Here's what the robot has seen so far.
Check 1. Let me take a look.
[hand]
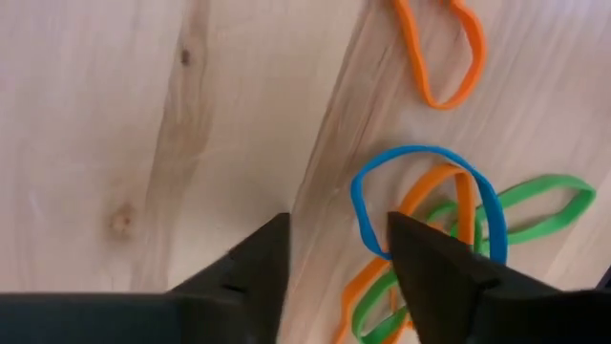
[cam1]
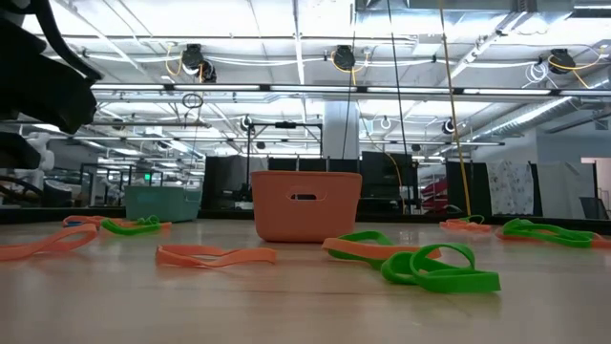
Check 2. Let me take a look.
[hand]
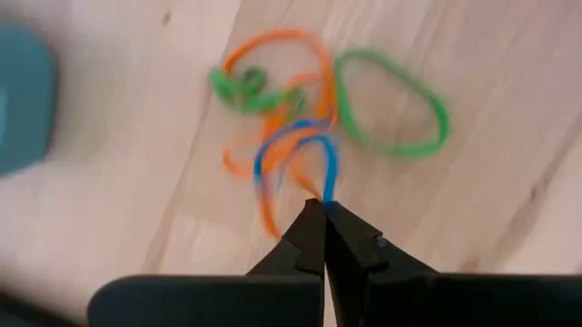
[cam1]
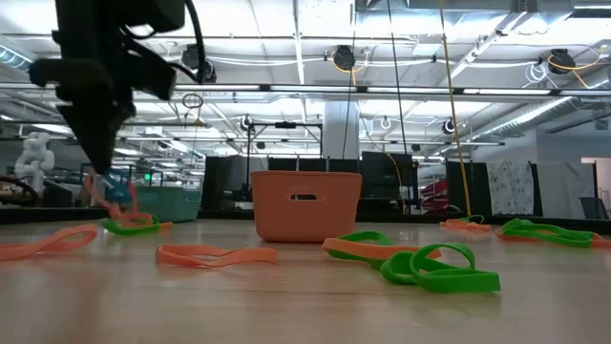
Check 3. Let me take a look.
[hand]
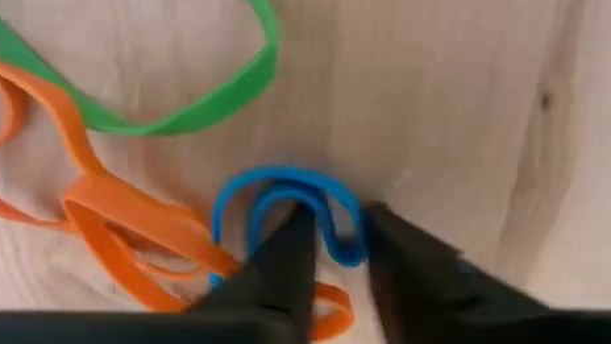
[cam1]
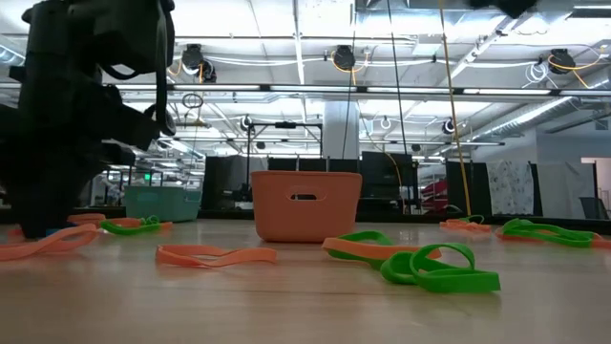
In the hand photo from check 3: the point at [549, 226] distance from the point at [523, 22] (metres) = 0.05
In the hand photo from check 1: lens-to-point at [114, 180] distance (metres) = 0.09
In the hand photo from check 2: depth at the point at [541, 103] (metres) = 0.15
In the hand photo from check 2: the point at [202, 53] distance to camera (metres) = 0.16
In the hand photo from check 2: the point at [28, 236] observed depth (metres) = 0.21
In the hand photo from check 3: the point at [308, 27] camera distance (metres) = 0.09
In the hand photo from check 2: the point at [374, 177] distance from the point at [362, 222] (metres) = 0.09
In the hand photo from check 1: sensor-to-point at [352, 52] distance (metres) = 0.10
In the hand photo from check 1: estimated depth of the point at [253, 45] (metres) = 0.09
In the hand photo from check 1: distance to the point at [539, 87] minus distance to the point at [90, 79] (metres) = 0.03
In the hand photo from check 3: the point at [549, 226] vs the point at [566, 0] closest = point at [566, 0]
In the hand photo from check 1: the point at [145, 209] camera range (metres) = 0.10
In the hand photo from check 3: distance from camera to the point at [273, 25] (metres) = 0.09
